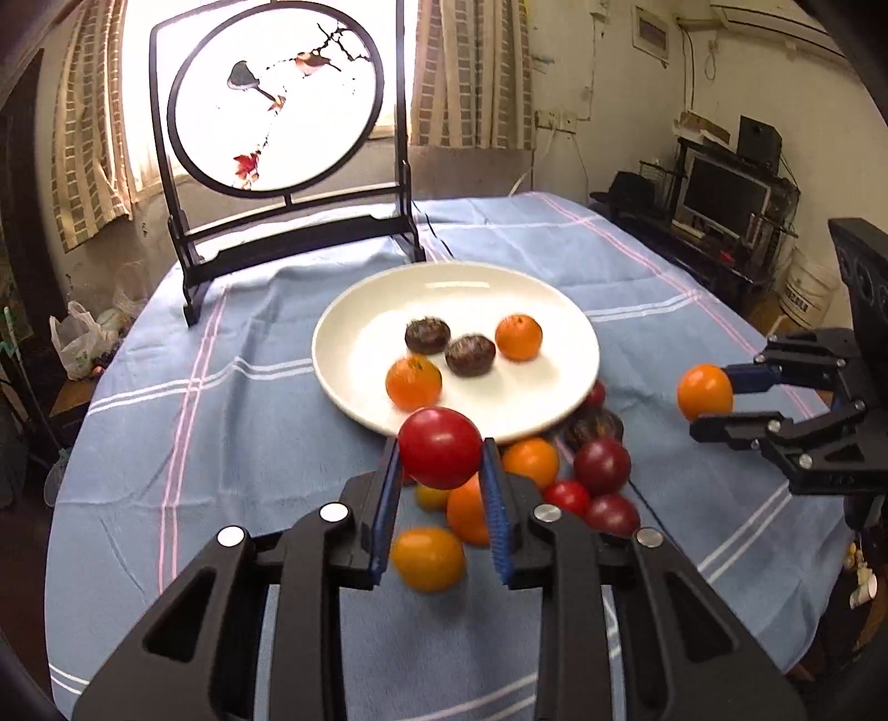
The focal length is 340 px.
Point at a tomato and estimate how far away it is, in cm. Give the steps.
Location: (439, 441)
Endpoints: (399, 448), (482, 448)
Span in the image = 482 - 399 = 83 px
Real span ~ 2.7 cm
Depth = focal length * real span / span in the image = 340 * 2.7 / 83 = 11.1 cm
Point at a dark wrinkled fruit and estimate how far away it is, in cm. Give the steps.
Location: (470, 356)
Endpoints: (445, 355), (495, 355)
Span in the image = 495 - 445 = 50 px
Real span ~ 4.2 cm
Depth = focal length * real span / span in the image = 340 * 4.2 / 50 = 28.6 cm
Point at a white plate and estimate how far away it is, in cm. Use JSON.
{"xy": [359, 334], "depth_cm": 32.9}
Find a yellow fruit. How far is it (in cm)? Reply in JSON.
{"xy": [427, 557], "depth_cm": 15.7}
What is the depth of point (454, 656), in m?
0.134
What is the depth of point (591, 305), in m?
0.396
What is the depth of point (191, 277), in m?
0.388
